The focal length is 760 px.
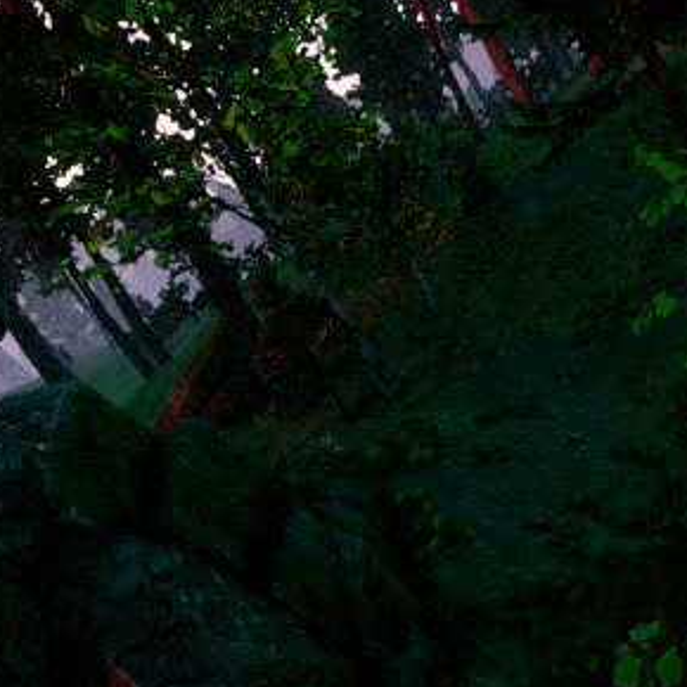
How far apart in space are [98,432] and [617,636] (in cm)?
579

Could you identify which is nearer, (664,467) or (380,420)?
(664,467)

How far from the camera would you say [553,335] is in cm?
1799

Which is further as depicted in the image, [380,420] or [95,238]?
[95,238]

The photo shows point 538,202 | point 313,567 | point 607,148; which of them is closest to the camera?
point 313,567

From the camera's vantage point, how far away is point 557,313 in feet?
74.0

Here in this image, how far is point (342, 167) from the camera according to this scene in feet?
54.6

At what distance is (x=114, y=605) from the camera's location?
6.76 m

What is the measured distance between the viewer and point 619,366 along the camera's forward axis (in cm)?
1653

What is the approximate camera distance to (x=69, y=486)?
7.71 metres

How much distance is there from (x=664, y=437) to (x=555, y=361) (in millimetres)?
3963

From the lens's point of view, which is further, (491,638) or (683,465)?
(683,465)

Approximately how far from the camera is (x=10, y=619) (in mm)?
6560

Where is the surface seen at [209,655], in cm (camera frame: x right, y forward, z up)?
(-97, 623, -240)

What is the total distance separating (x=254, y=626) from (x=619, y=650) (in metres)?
3.16

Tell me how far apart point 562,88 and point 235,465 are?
40.5m

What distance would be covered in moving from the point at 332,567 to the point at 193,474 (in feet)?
5.78

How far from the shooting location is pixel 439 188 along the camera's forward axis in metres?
39.2

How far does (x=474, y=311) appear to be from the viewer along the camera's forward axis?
80.1 ft

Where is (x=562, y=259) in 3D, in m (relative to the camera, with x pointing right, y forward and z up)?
(7.83, 25.85, 2.98)

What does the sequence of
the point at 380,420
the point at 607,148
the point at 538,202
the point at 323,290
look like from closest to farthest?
the point at 380,420 → the point at 323,290 → the point at 607,148 → the point at 538,202

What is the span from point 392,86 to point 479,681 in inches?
2965

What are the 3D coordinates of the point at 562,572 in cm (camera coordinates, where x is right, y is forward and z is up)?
(270, 901, -279)
